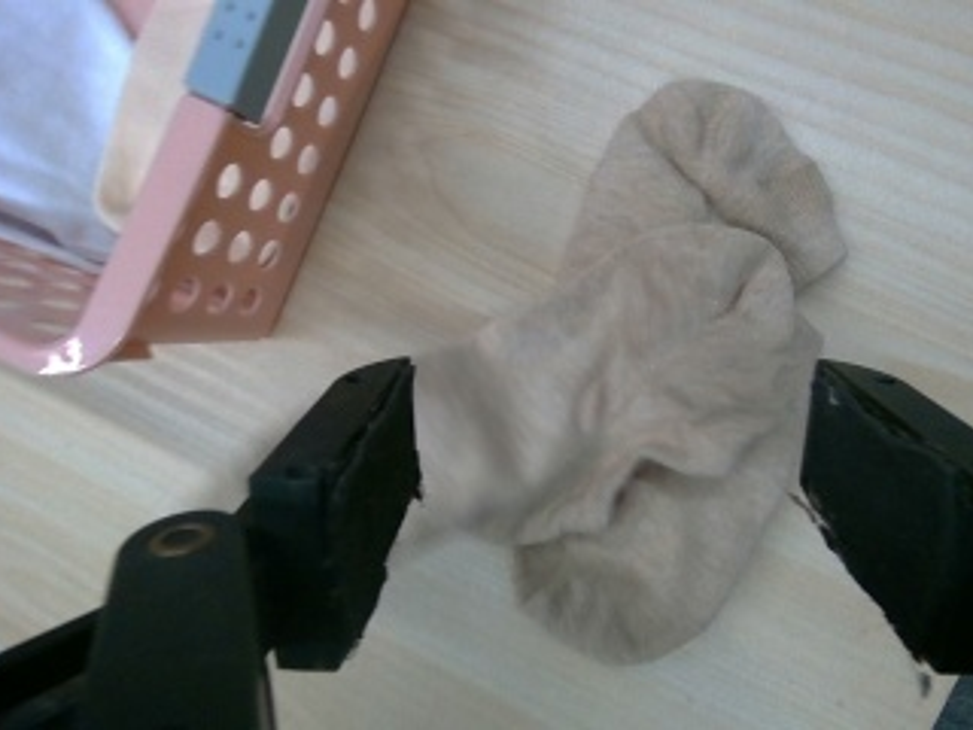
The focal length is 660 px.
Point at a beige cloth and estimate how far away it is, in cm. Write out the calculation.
Position in the image: (612, 412)
Endpoints: (515, 572), (783, 133)
Size in the image = sqrt((783 - 515)^2 + (572 - 133)^2) = 514 px
Actual size: about 15.5 cm
Depth = focal length * actual size / size in the image = 660 * 15.5 / 514 = 19.9 cm
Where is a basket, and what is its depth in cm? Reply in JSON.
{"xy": [193, 281], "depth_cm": 16.4}
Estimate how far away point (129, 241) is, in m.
0.132
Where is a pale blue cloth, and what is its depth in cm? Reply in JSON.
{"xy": [19, 62], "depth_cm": 20.0}
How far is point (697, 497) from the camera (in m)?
0.198
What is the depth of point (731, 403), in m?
0.187
